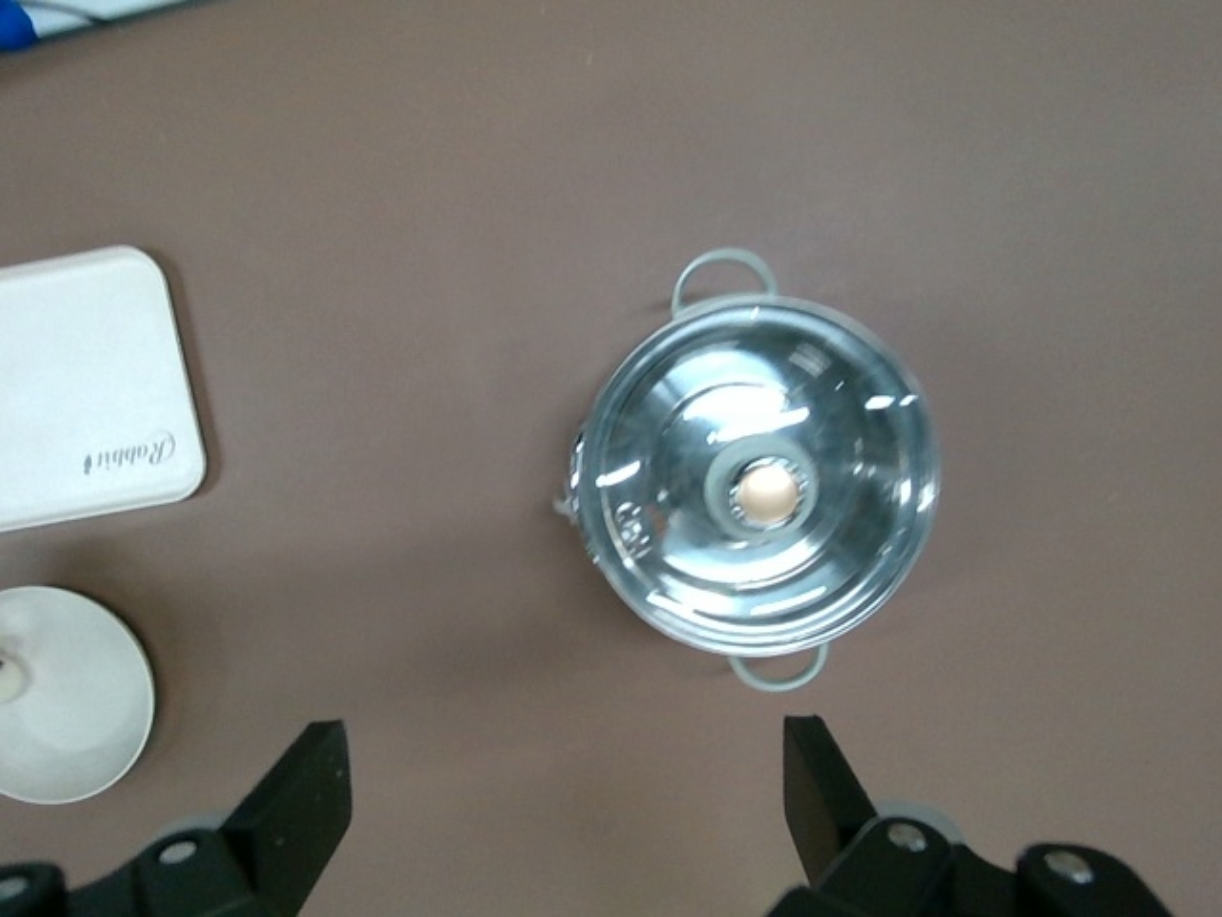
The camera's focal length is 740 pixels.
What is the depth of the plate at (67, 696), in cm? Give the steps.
Real size: about 18.5 cm
Edges: (78, 595), (78, 801)
Size in pixels = 801 - 595 = 206 px
Depth = focal length * real size / size in pixels = 740 * 18.5 / 206 = 66.5 cm
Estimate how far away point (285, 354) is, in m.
0.63
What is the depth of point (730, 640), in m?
0.51
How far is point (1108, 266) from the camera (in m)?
0.59
